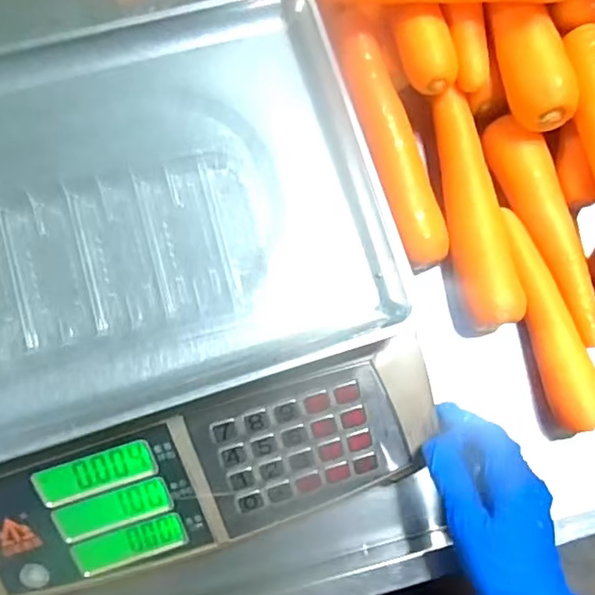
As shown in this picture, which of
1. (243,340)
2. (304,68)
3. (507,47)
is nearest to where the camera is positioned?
(243,340)

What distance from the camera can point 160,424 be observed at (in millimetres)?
401

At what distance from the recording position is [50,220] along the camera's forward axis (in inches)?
15.84

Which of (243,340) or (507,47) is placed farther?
(507,47)

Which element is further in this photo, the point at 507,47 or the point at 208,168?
the point at 507,47

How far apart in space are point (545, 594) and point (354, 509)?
0.508ft

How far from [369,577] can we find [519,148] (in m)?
0.354

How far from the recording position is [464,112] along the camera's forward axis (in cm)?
49.4

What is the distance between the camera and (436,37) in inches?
18.85

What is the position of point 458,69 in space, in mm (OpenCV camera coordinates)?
(128, -174, 483)

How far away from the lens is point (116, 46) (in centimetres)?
43.3

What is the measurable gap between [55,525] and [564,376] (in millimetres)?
376

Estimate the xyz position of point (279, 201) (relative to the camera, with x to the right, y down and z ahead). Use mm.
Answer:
(-8, -60, 412)

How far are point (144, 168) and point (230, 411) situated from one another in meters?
0.164

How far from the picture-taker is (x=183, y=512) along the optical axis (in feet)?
1.393

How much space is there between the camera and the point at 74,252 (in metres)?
0.398

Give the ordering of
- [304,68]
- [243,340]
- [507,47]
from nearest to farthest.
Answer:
[243,340], [304,68], [507,47]

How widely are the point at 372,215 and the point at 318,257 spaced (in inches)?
1.71

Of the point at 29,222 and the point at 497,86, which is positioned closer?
the point at 29,222

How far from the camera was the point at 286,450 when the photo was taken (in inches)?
16.41

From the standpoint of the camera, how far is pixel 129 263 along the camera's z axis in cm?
39.9

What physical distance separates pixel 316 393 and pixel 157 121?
0.204 meters

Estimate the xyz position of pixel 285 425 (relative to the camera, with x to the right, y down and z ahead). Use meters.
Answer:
(-0.006, 0.087, 0.411)
